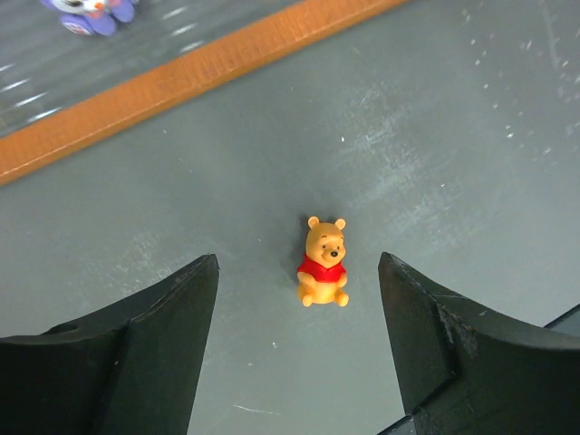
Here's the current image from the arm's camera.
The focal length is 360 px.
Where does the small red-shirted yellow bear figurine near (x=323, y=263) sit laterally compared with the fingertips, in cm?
My estimate is 1.6 cm right.

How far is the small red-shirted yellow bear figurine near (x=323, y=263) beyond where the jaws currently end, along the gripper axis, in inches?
About 1.3 in along the axis.

